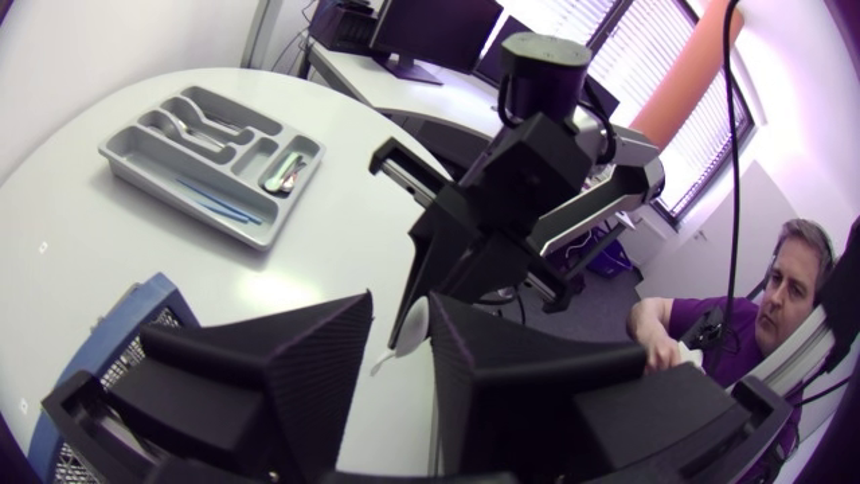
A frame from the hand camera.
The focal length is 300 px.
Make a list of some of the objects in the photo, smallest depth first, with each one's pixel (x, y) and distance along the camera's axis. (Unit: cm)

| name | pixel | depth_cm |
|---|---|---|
| gray cutlery tray | [200, 152] | 42.9 |
| black computer monitor | [449, 34] | 121.1 |
| white desk | [464, 102] | 142.5 |
| black computer monitor | [489, 69] | 152.2 |
| window blind | [575, 20] | 180.1 |
| blue bin | [613, 260] | 226.8 |

